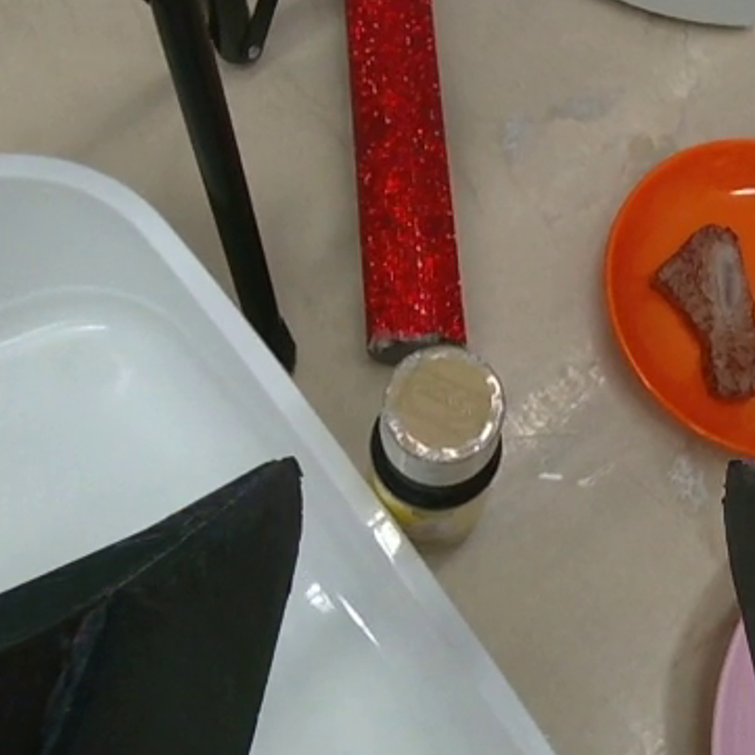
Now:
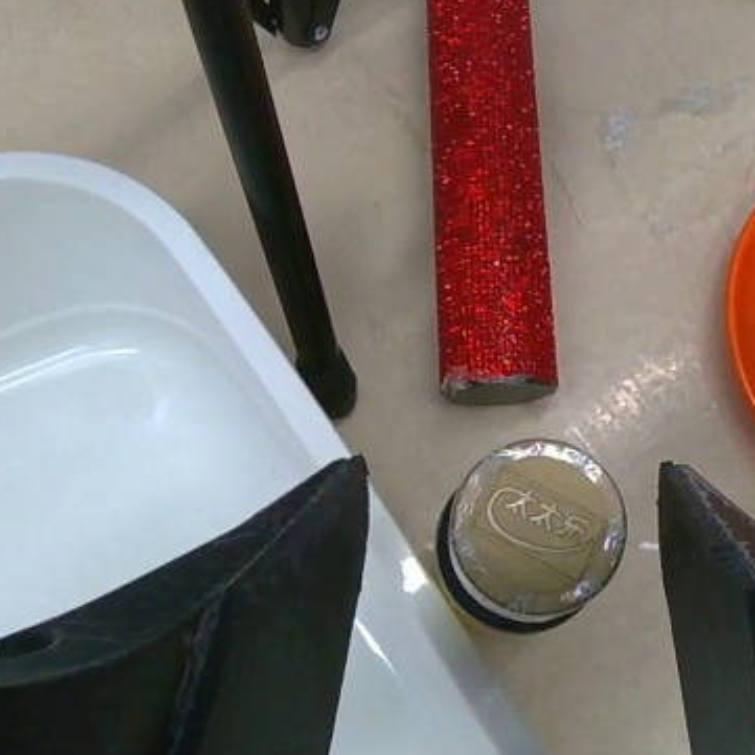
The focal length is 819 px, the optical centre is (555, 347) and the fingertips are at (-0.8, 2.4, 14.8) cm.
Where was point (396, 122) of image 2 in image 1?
[322, 128]
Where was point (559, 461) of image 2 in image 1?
[463, 363]
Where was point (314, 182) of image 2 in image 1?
[255, 180]
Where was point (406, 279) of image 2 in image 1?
[335, 260]
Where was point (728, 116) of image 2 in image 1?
[606, 121]
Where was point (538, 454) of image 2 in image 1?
[447, 358]
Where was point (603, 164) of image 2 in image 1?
[501, 162]
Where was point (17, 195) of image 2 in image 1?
[11, 191]
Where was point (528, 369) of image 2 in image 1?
[441, 330]
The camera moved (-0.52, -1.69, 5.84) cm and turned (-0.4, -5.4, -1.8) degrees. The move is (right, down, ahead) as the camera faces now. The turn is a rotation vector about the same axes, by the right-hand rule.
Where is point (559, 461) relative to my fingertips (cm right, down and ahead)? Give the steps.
Match in image 1: (463, 363)
Lens distortion: small
Corrected for the turn = (463, 363) rotated by (0.4, 5.4, 1.8) degrees = (540, 356)
Parallax in y = 356 − 461 = -105 px
Pixels from centre = 356 − 347 = 9 px
Depth = (focal length × move down − pixels from centre × move ahead) / parallax = (819 × (-1.69) − 9 × 5.84) / (-105) = (-1384.11 − 52.56) / (-105) = -1436.67 / (-105) = 13.7 cm
Right of the camera = (x − centre x) × depth / focal length = (559 − 555) × 13.7 / 819 = 0.1 cm
Down from the camera = (y − centre y) × depth / focal length = (461 − 347) × 13.7 / 819 = 1.9 cm
Offset = (right, down, depth) − fingertips = (0.1, 1.9, 13.7) − (-0.8, 2.4, 14.8) = (0.9, -0.5, -1.1) cm
Would the fingertips close on that exact spot? maybe
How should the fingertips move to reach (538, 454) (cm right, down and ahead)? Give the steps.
Match in image 1: (447, 358)
Lens distortion: small
Corrected for the turn = (447, 358) rotated by (0.4, 5.4, 1.8) degrees = (525, 350)
Parallax in y = 350 − 454 = -104 px
Pixels from centre = 350 − 347 = 3 px
Depth = (focal length × move down − pixels from centre × move ahead) / parallax = (819 × (-1.69) − 3 × 5.84) / (-104) = (-1384.11 − 17.52) / (-104) = -1401.63 / (-104) = 13.5 cm
Right of the camera = (x − centre x) × depth / focal length = (538 − 555) × 13.5 / 819 = -0.3 cm
Down from the camera = (y − centre y) × depth / focal length = (454 − 347) × 13.5 / 819 = 1.8 cm
Offset = (right, down, depth) − fingertips = (-0.3, 1.8, 13.5) − (-0.8, 2.4, 14.8) = (0.5, -0.6, -1.3) cm
Would the fingertips close on that exact spot? maybe
